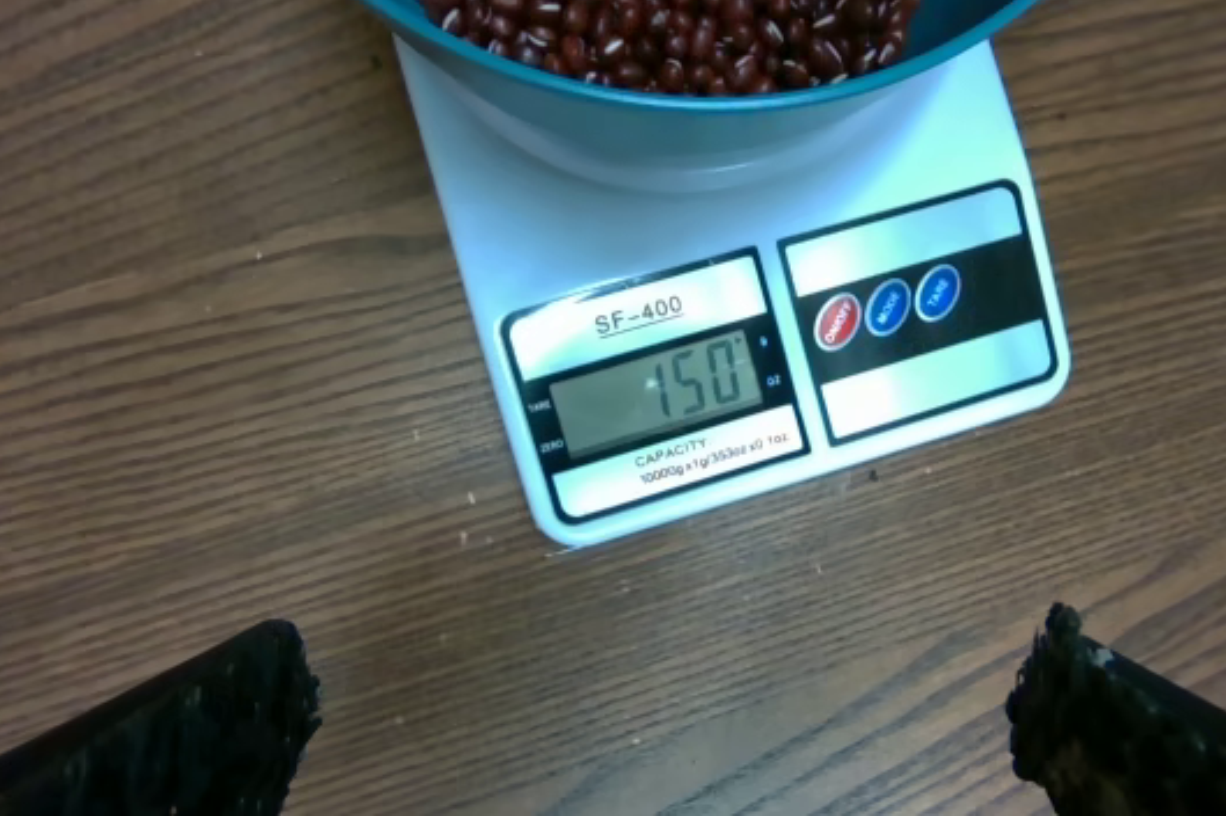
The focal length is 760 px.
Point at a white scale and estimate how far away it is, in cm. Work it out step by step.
Location: (759, 328)
Edges: (471, 302), (1019, 147)
Size in the image = √((1019 - 471)² + (302 - 147)²) = 569 px
True size ≈ 15.1 cm
Depth = focal length · true size / size in the image = 760 · 15.1 / 569 = 20.2 cm
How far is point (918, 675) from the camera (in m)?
0.215
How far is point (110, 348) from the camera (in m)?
0.199
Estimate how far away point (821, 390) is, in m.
0.199
